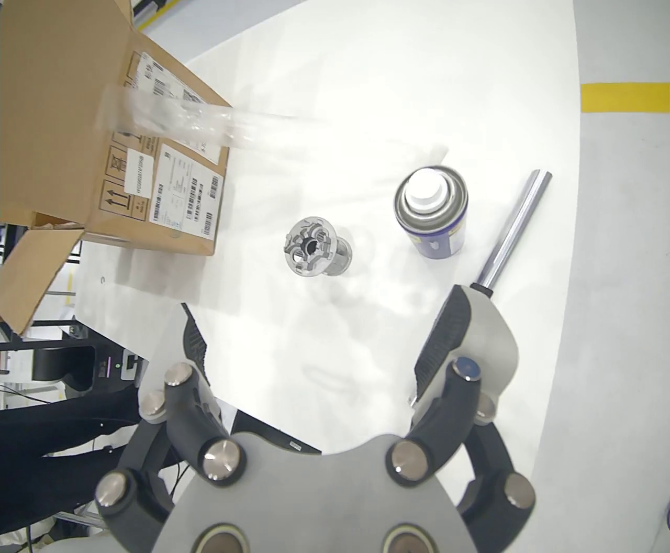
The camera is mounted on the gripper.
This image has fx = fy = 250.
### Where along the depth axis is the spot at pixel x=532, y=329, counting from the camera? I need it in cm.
about 20.2 centimeters

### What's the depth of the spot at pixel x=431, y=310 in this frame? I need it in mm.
about 239 millimeters

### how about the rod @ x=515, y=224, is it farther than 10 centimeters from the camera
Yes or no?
yes

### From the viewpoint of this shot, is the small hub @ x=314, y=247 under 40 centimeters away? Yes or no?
yes

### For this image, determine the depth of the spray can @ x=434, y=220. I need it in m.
about 0.153 meters

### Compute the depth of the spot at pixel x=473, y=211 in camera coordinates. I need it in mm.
about 228 millimeters

